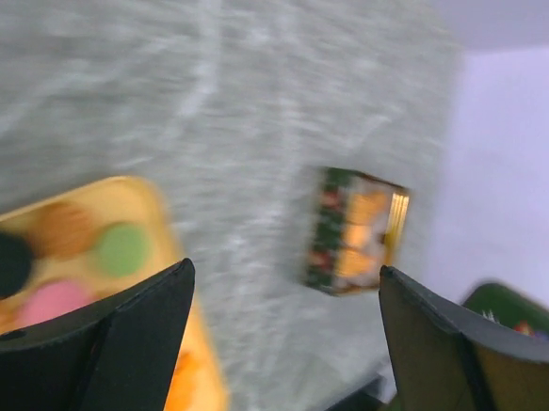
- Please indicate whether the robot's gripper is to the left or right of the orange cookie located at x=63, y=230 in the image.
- right
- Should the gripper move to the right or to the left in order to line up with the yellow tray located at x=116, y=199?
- left
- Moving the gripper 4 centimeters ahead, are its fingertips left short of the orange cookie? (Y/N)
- Y
